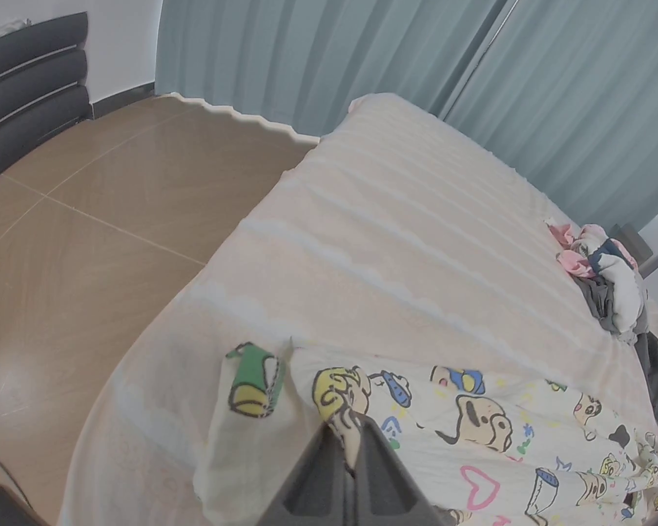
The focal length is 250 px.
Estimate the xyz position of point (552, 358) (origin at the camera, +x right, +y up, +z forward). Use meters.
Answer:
(0.241, -0.099, 0.201)

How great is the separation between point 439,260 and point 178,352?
232mm

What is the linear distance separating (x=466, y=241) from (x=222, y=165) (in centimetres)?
98.1

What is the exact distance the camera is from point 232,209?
0.819 m

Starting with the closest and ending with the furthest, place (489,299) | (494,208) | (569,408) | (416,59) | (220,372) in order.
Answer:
1. (220,372)
2. (569,408)
3. (489,299)
4. (494,208)
5. (416,59)

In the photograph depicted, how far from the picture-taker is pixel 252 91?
4.137ft

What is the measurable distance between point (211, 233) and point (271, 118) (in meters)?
0.975

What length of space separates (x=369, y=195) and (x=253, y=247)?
15.5 centimetres

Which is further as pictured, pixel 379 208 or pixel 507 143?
pixel 507 143

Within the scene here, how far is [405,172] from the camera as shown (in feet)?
1.205

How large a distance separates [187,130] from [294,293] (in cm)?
132.6

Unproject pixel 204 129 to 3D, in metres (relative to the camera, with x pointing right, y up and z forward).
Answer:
(-0.620, 0.666, 1.131)

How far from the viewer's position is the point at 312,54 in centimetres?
107.1

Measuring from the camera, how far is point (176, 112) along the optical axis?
1.199 metres

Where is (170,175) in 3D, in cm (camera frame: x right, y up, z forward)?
(-58.4, 32.8, 83.9)

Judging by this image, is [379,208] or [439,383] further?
[379,208]

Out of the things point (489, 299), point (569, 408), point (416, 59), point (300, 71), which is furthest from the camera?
point (300, 71)

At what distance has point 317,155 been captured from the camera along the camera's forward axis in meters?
0.332

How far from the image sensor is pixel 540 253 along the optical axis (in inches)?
15.07

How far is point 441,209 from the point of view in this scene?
0.323 metres

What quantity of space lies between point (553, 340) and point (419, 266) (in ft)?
0.652

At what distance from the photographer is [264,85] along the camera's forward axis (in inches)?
48.25

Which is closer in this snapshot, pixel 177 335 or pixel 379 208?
pixel 177 335
